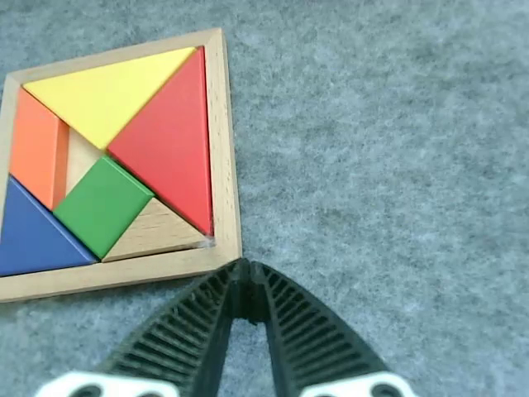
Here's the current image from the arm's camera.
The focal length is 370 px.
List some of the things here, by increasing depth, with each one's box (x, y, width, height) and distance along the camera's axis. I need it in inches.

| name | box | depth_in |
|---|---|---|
| yellow triangle block | [102, 198, 105, 64] | 6.0 |
| green square block | [54, 156, 100, 103] | 6.3 |
| blue triangle block | [0, 176, 97, 100] | 6.4 |
| red triangle block | [108, 47, 105, 188] | 6.4 |
| wooden puzzle tray | [0, 29, 241, 273] | 6.5 |
| orange parallelogram block | [10, 88, 59, 122] | 6.9 |
| yellow triangle block | [23, 47, 172, 103] | 7.0 |

